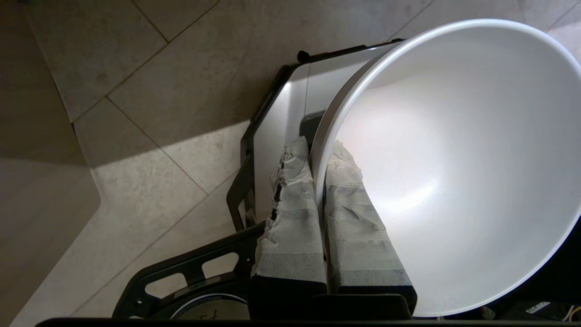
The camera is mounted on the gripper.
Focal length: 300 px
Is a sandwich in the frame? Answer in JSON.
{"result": false}
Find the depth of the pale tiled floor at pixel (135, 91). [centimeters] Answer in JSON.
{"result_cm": 66.4}
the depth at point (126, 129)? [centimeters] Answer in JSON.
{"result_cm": 68.0}
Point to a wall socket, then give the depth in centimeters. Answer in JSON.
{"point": null, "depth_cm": null}
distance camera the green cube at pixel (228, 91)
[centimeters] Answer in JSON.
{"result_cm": null}
